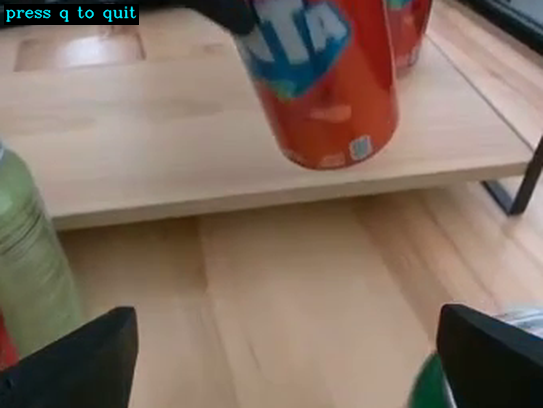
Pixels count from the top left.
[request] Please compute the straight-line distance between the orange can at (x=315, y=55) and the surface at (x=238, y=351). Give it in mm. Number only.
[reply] 158
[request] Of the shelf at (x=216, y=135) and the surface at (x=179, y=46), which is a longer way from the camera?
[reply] surface at (x=179, y=46)
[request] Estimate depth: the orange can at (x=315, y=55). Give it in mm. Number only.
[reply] 211
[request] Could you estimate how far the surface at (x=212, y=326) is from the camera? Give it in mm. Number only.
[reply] 290
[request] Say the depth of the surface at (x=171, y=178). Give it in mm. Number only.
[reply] 326
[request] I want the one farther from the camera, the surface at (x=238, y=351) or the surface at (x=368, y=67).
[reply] surface at (x=238, y=351)
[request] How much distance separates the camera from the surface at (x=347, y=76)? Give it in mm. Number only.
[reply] 221
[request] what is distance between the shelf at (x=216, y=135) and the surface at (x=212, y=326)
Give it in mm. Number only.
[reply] 137
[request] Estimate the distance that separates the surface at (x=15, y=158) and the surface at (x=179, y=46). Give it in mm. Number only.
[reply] 382
